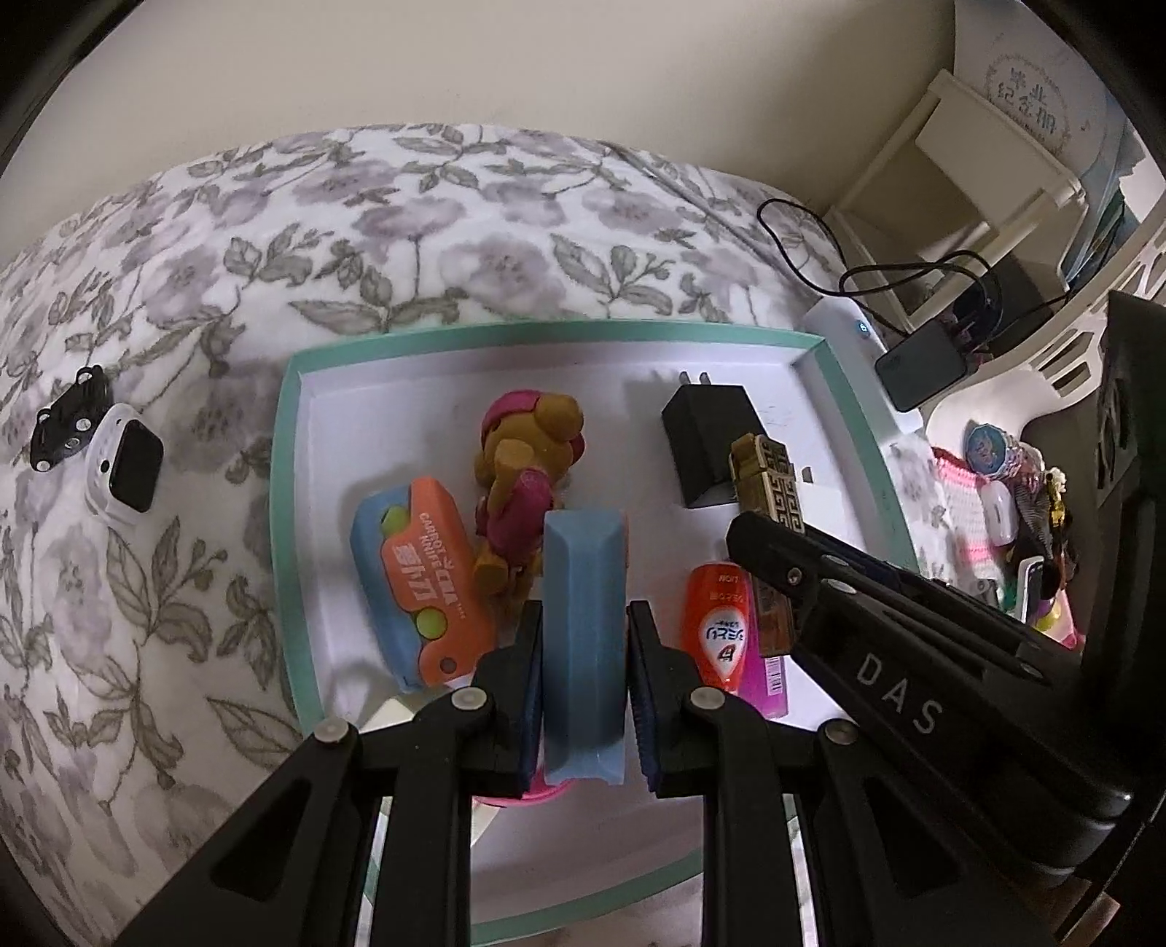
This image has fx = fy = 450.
With a barrier placed midway between the orange-and-blue toy at pixel (x=420, y=583) and the black charger at pixel (x=704, y=441), which side of it in the image, right or left, would the arm reach to grab the orange-and-blue toy at pixel (x=420, y=583)?
left
Suppose a person claims the blue bar at pixel (x=585, y=620) is farther from the lens than the black charger at pixel (x=704, y=441). Is that person wrong or right?
wrong
If the picture loses rows of pixels from its top, does the toy dog at pixel (x=525, y=481) outlast the pink lighter at pixel (x=771, y=674)?
no
After a 90-degree clockwise rotation of the image, is the orange tube at pixel (x=718, y=627) positioned above or below the orange-and-blue toy at pixel (x=420, y=583)?
below
Would 'it's to the left of the toy dog at pixel (x=525, y=481)' be a correct hint for locating the pink lighter at pixel (x=771, y=674) in this photo?
no
